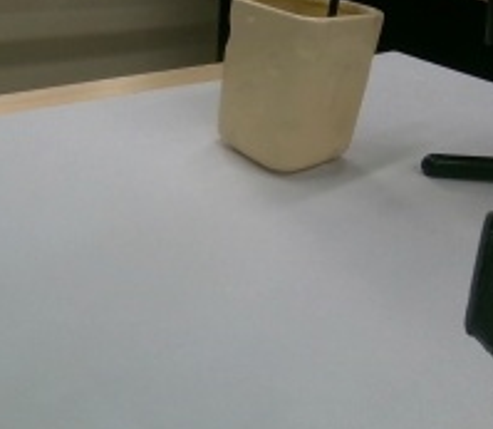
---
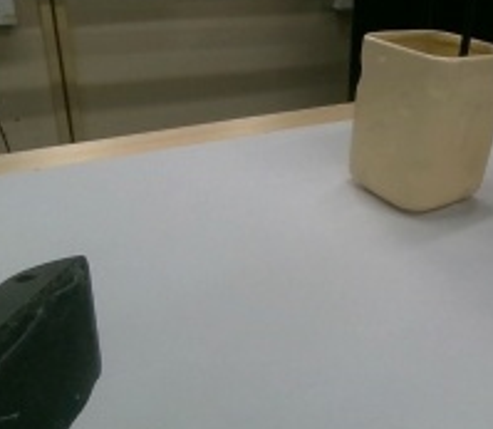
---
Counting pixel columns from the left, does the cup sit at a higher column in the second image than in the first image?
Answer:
yes
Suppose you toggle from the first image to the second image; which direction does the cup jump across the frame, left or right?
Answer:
right
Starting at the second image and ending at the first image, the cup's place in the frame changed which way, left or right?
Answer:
left
